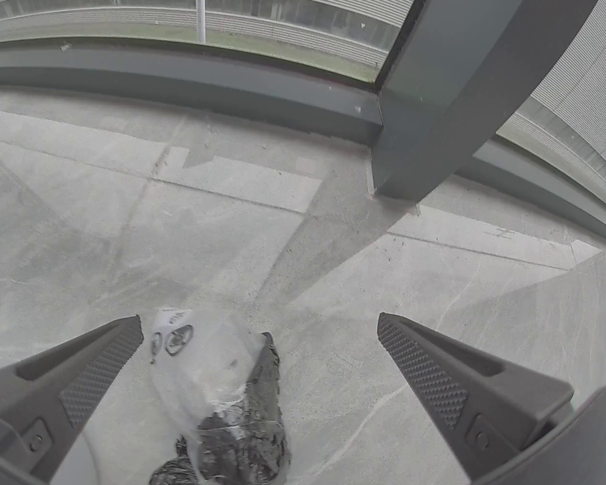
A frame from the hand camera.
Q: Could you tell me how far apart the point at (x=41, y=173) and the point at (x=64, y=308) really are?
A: 17.0 centimetres
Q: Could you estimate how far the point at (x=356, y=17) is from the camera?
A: 23.5 centimetres
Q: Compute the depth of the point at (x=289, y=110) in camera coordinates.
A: 27.5 centimetres
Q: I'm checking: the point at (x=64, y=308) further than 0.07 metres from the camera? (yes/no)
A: yes
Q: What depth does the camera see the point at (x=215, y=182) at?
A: 24.7 centimetres
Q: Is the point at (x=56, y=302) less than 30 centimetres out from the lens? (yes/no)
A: yes
